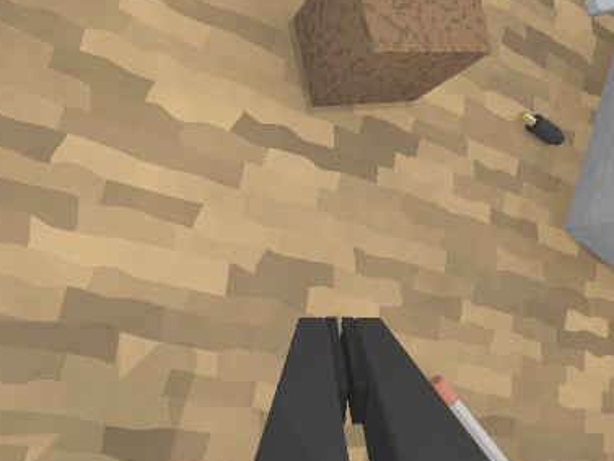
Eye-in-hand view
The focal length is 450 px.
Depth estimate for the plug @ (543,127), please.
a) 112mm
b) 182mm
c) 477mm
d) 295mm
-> d) 295mm
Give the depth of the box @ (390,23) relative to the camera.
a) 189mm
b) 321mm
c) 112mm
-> a) 189mm
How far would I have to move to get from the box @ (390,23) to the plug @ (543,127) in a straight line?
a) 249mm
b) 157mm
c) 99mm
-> b) 157mm
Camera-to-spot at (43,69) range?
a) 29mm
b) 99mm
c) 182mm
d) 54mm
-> c) 182mm
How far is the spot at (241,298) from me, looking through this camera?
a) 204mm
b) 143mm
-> a) 204mm
